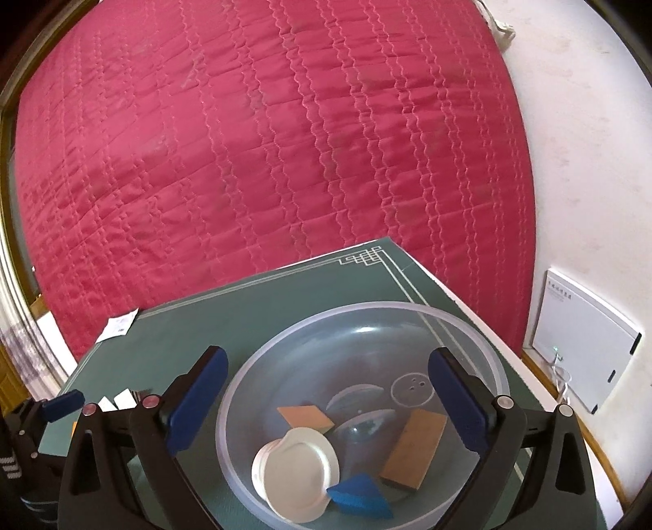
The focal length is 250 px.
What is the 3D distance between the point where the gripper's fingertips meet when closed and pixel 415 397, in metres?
0.107

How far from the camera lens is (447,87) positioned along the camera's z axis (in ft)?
1.312

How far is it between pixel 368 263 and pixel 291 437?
0.335 m

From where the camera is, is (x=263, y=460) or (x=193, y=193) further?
(x=193, y=193)

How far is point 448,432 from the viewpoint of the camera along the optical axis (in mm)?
141

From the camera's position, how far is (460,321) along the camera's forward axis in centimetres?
19.7

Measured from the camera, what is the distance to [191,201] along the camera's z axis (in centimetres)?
45.9

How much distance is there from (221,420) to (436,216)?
54.4 cm

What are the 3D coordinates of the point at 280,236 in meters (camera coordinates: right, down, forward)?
(-0.095, -0.082, 0.510)

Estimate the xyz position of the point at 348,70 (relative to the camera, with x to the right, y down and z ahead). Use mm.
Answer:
(44, -420, 385)

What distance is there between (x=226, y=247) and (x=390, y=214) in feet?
1.171

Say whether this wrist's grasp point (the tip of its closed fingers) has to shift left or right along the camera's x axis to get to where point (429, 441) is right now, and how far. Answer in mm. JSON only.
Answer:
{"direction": "right", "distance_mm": 67}

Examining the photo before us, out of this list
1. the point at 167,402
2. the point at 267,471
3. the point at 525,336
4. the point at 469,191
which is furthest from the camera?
the point at 525,336

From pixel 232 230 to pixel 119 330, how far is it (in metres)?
0.389

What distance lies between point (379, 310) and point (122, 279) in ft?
2.077

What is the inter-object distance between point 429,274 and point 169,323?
0.482 metres

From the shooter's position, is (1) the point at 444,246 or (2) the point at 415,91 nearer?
(2) the point at 415,91

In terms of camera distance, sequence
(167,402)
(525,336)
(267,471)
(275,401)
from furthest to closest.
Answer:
1. (525,336)
2. (275,401)
3. (267,471)
4. (167,402)

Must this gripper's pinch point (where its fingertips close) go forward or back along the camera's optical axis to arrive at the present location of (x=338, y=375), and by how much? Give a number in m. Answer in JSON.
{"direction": "forward", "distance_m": 0.096}

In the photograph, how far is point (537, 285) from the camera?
0.623 meters

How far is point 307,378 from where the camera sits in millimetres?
229

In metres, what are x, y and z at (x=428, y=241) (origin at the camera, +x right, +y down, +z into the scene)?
(0.229, -0.079, 0.533)

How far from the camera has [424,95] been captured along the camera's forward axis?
410mm

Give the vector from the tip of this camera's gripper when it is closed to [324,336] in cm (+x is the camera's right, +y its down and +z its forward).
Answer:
(-0.4, 2.7, 12.9)

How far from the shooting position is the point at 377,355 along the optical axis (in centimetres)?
23.3

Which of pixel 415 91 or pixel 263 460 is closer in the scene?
pixel 263 460

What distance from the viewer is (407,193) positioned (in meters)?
0.496
